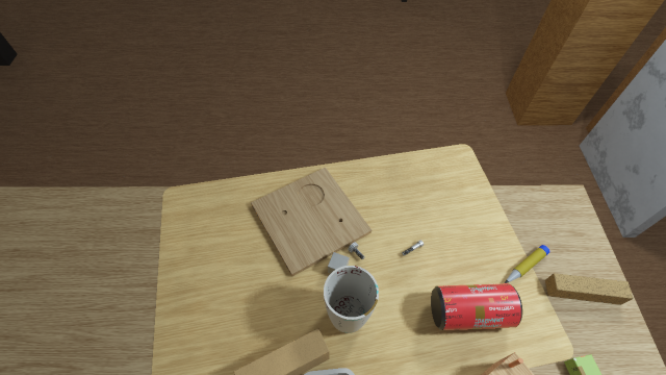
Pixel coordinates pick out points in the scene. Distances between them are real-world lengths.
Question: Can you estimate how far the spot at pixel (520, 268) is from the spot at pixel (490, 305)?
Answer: 12.5 centimeters

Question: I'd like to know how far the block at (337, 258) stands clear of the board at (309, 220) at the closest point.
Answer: 0.8 centimeters

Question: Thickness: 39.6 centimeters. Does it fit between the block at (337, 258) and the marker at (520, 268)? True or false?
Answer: False

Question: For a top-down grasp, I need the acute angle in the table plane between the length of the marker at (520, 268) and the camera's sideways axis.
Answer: 36 degrees

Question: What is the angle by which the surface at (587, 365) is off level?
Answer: 0 degrees

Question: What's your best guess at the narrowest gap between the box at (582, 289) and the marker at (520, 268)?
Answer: 2.7 centimeters

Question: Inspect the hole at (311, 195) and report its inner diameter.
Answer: 5.2 centimeters

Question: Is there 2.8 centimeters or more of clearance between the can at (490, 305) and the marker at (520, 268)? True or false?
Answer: False

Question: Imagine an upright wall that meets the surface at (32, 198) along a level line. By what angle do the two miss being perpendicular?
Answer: 0 degrees

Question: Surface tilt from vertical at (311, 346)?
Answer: 90 degrees

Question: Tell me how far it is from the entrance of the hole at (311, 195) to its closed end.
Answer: 0.4 centimeters

